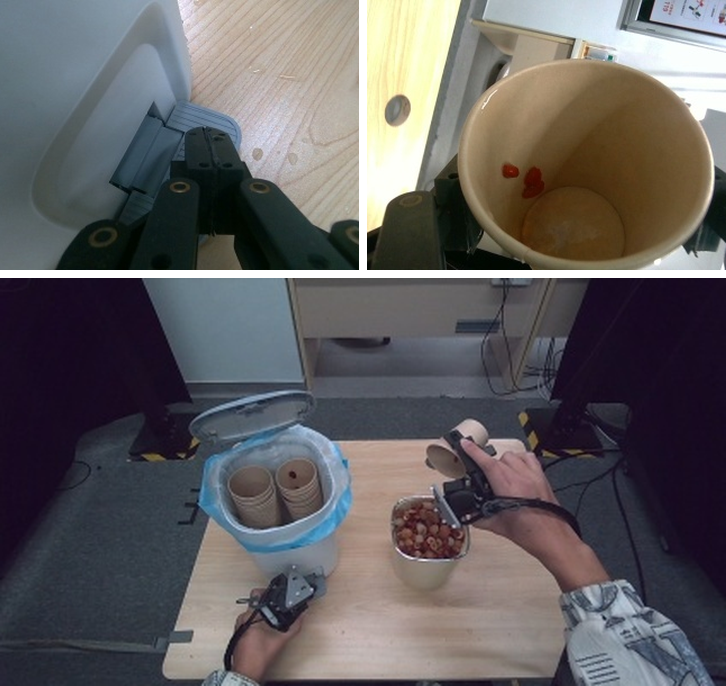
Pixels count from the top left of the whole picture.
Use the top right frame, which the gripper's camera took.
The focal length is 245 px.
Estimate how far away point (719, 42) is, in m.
1.295
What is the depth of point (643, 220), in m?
0.100
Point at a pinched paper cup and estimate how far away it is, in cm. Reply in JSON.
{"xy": [587, 163], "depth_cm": 14.3}
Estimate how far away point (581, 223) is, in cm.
13.5
